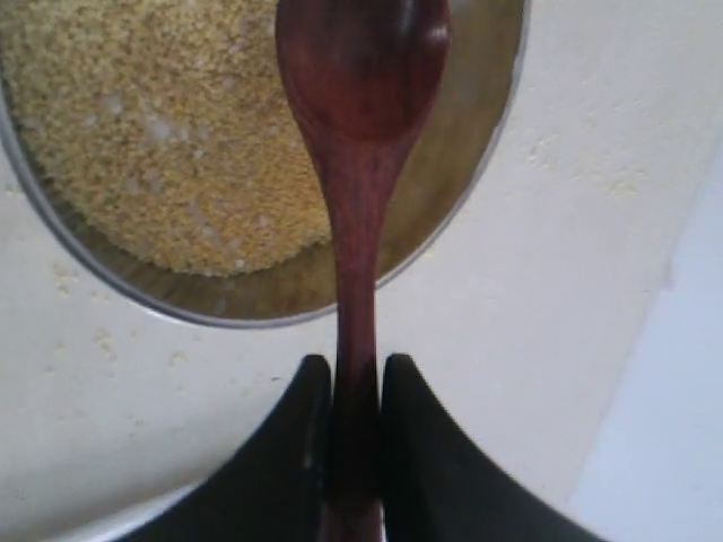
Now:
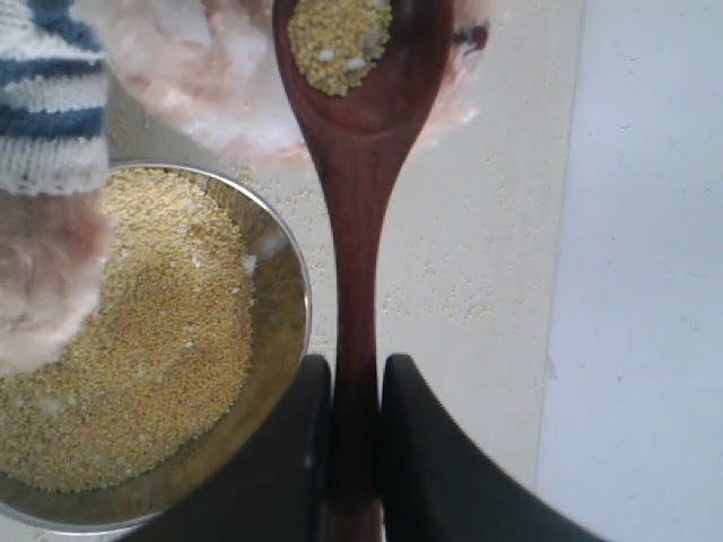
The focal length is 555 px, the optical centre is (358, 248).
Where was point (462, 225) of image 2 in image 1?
[642, 69]
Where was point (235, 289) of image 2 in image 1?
hidden
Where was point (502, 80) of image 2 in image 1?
out of view
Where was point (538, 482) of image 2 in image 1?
[615, 398]
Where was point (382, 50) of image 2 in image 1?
out of view
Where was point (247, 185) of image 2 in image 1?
out of view
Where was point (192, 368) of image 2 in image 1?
hidden
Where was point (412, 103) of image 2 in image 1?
moved
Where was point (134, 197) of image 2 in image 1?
out of view
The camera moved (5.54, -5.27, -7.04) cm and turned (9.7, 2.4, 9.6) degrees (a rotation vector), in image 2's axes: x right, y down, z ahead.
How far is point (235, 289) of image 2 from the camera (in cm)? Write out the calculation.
Match in image 1: hidden, so can't triangulate
Depth by eye ≈ 25.3 cm
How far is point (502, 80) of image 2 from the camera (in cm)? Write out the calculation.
Match in image 1: out of view, so can't triangulate
Depth by eye ≈ 41.1 cm
